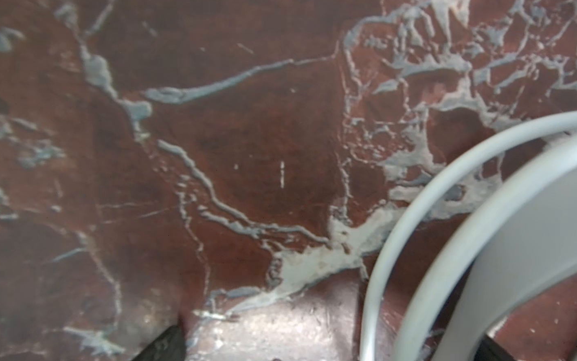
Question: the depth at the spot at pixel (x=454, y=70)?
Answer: The spot at pixel (x=454, y=70) is at a depth of 9.2 cm.

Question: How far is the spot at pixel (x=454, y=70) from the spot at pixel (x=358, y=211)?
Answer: In the real scene, the spot at pixel (x=454, y=70) and the spot at pixel (x=358, y=211) are separated by 5.9 cm, point to point.

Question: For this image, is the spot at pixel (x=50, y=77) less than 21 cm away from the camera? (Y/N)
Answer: Y

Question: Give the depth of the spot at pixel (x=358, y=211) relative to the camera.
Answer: In camera coordinates, the spot at pixel (x=358, y=211) has a depth of 9.9 cm.

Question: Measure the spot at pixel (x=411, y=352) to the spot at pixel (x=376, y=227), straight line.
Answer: The distance separating the spot at pixel (x=411, y=352) and the spot at pixel (x=376, y=227) is roughly 3.9 cm.

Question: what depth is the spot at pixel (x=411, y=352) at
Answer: The spot at pixel (x=411, y=352) appears at a camera distance of 7.6 cm.

